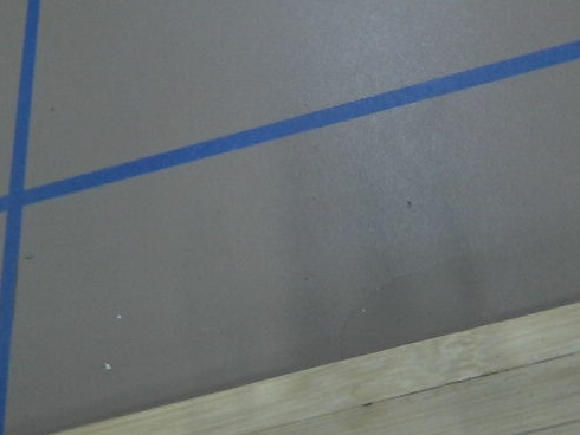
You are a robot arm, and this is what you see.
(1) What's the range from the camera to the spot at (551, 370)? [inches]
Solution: approximately 7.5 in
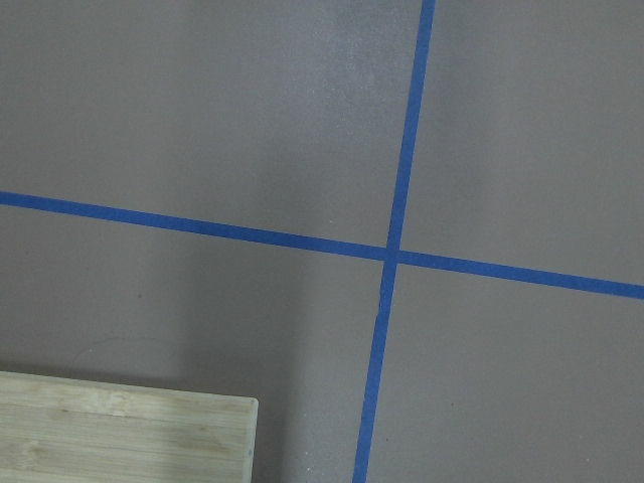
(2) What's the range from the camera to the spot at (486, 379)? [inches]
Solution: approximately 14.0 in
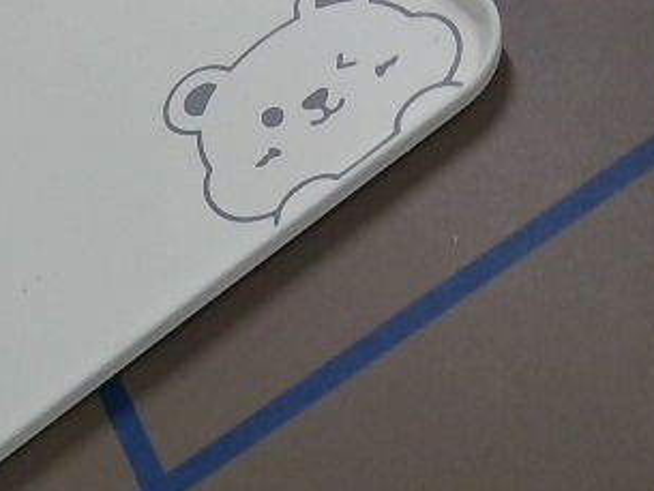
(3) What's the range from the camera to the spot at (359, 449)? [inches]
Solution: approximately 12.2 in
